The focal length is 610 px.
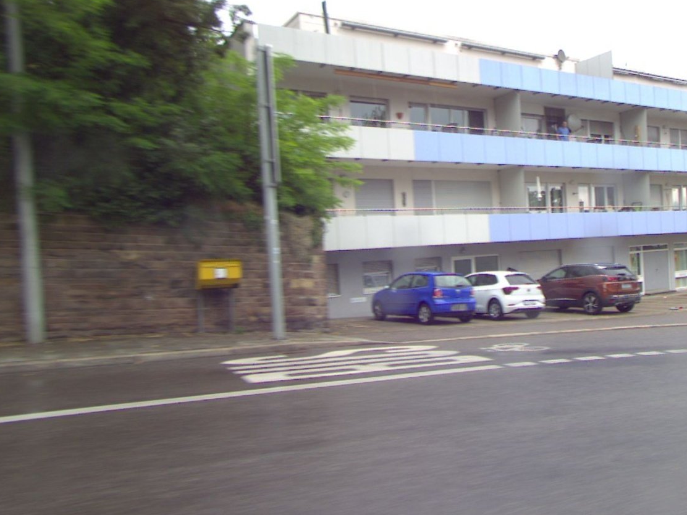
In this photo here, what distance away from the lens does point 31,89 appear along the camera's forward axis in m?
10.7

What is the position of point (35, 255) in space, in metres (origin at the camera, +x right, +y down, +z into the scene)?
(-5.56, -0.03, 11.82)

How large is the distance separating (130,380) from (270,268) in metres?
3.62

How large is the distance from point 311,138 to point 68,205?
5460mm

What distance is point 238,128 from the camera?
1570cm

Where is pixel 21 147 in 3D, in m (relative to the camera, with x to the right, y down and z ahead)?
(-5.57, -1.85, 11.38)

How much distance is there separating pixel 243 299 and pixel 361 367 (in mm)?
5511

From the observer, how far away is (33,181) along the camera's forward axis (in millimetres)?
12001

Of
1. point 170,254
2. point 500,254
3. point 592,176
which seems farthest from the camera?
point 592,176

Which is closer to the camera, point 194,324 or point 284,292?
point 194,324

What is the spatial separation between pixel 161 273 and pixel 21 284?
2.48m

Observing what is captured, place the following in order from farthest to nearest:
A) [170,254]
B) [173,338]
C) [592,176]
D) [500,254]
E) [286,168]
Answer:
[592,176] > [500,254] > [286,168] > [170,254] > [173,338]

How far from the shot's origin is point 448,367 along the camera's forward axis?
28.2ft

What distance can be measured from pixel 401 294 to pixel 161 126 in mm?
8208

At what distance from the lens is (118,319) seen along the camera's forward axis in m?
12.5

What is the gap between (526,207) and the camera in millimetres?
24943

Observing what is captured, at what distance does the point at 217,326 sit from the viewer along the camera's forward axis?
43.6ft

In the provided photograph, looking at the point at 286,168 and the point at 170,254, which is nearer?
the point at 170,254

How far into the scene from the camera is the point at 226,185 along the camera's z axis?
13.5m

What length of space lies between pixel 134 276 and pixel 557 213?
16752 mm

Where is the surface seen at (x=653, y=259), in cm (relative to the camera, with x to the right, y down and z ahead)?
(1531, 6, 2860)

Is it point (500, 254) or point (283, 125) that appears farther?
point (500, 254)

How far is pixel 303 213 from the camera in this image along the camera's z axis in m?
14.4
